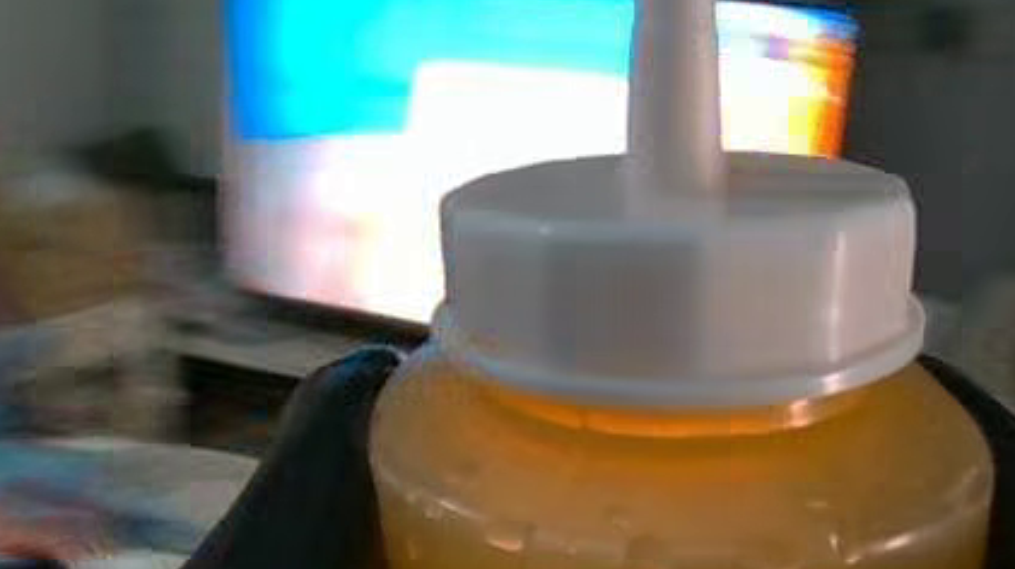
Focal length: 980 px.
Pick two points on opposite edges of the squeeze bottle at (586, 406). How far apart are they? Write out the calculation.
Actual size ~ 4.2 cm
Edge pixels: (379, 406), (955, 406)
Size in pixels = 955 - 379 = 576 px
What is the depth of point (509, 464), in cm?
6.3
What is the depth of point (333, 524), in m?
0.07
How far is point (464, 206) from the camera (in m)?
0.06
